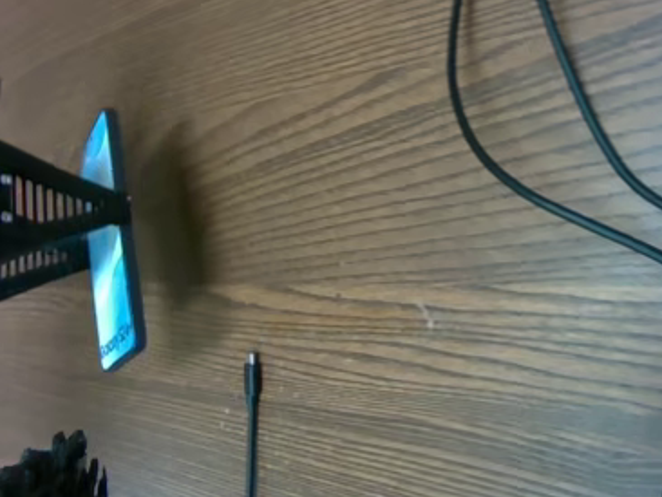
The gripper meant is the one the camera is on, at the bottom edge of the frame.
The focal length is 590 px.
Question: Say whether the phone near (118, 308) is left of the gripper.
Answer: Yes.

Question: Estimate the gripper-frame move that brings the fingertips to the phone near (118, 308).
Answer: 0.166 m to the left, 0.098 m down and 0.231 m forward.

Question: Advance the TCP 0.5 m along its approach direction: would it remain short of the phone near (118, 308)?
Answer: No.

